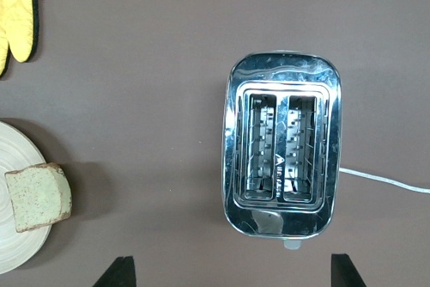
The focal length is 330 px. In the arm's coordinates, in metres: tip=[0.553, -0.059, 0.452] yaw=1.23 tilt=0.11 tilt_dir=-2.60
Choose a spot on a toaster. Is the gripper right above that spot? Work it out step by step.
Toaster: pixel (283, 156)
Going straight down, the gripper lands at: (263, 172)
Error right in the picture ≈ 0.028 m
Error up in the picture ≈ 0.024 m
Picture right, in the arm's axes = (cos(yaw), sin(yaw)) = (cos(1.23), sin(1.23)) = (0.334, 0.942)
Picture up, in the arm's axes = (-sin(yaw), cos(yaw)) = (-0.942, 0.334)
Move = error right × picture right + error up × picture up = 0.028 × (0.334, 0.942) + 0.024 × (-0.942, 0.334) = (-0.013, 0.034) m
New position = tip + move = (0.553, -0.059) + (-0.013, 0.034) = (0.540, -0.025) m
Distance to move = √((-0.013)² + 0.034²) = 0.036 m
Lined up (within 0.02 m)? 0.036 ≥ 0.02, so no
